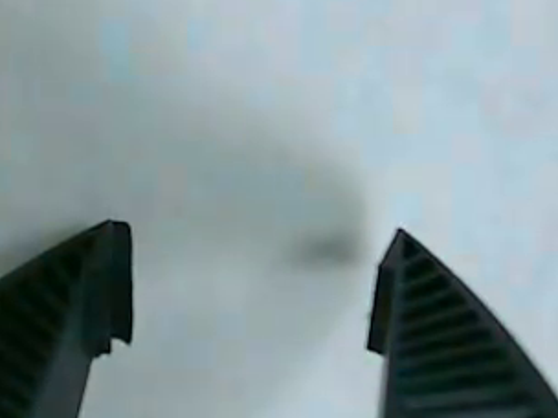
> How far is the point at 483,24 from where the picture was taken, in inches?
around 5.2 inches
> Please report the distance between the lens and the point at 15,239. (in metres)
around 0.122 metres
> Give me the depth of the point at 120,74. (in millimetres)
around 120 millimetres
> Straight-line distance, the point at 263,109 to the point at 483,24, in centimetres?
around 3.7 centimetres
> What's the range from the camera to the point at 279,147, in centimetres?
around 12.8 centimetres
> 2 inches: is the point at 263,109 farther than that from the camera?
yes
